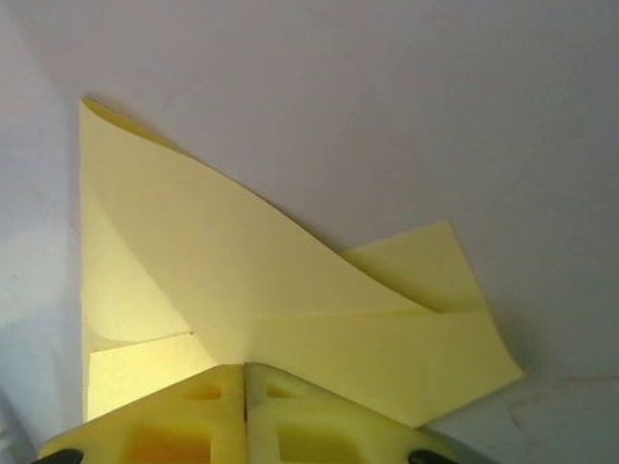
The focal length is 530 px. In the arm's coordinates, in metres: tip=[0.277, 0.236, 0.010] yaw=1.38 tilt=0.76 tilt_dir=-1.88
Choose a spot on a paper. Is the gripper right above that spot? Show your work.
Paper: pixel (197, 272)
Where the gripper would land: (256, 384)
Error right in the picture ≈ -0.011 m
Error up in the picture ≈ 0.020 m
Picture right, in the arm's axes = (cos(yaw), sin(yaw)) = (cos(1.38), sin(1.38)) = (0.190, 0.982)
Picture up, in the arm's axes = (-sin(yaw), cos(yaw)) = (-0.982, 0.190)
Move = error right × picture right + error up × picture up = -0.011 × (0.190, 0.982) + 0.020 × (-0.982, 0.190) = (-0.022, -0.007) m
Target = tip + move = (0.277, 0.236) + (-0.022, -0.007) = (0.255, 0.229) m
Length of the move = √((-0.022)² + (-0.007)²) = 0.023 m
Lined up (within 0.02 m)? 0.023 ≥ 0.02, so no
